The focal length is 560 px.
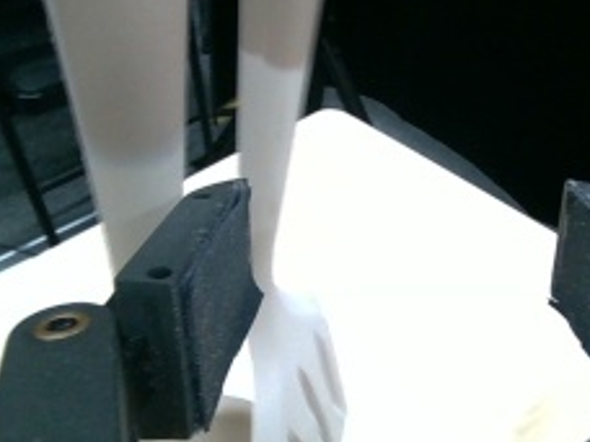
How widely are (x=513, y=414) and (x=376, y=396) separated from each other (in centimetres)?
10.1

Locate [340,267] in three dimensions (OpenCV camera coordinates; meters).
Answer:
(0.040, 0.040, 0.481)

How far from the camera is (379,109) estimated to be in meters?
1.793

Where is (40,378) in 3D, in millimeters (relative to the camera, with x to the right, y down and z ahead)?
(-27, 17, 65)

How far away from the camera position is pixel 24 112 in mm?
1048

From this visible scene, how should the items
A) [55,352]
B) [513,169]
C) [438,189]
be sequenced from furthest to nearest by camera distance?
[513,169] > [438,189] > [55,352]

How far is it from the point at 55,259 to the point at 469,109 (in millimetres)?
1231

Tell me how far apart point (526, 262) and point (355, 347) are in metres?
0.197

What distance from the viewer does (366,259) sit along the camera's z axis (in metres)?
0.491

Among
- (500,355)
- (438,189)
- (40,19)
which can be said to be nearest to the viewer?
(500,355)

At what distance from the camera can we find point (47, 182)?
1.472m

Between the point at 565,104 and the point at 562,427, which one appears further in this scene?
the point at 565,104

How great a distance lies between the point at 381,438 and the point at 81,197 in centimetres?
123.7

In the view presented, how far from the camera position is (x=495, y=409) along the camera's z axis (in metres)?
0.390

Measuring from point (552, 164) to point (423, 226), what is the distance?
3.224 feet

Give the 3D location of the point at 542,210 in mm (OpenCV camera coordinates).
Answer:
(665, -28, 1442)

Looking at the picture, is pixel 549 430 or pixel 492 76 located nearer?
pixel 549 430

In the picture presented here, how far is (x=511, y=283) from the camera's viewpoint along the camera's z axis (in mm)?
483

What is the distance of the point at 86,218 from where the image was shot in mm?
1406

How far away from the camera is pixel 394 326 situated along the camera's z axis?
43.9cm

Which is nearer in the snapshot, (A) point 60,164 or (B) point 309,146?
(B) point 309,146

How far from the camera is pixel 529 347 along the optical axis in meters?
0.433

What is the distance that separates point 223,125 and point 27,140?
0.515 metres
